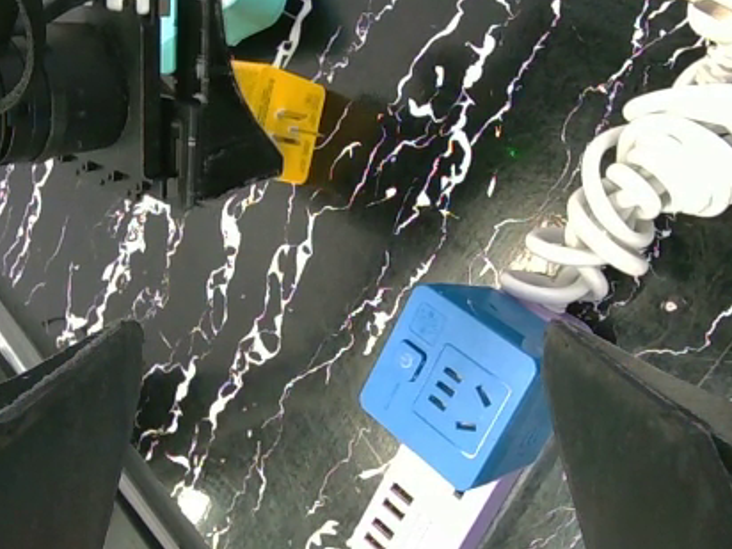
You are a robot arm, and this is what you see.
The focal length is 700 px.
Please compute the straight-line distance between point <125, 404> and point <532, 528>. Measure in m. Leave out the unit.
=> 0.258
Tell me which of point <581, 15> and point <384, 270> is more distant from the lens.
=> point <384, 270>
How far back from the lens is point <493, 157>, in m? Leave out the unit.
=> 0.356
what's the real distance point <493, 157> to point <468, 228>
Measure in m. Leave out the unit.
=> 0.038
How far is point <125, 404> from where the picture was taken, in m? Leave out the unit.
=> 0.137
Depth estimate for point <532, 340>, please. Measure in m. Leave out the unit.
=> 0.259
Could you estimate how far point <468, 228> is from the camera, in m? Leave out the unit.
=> 0.362
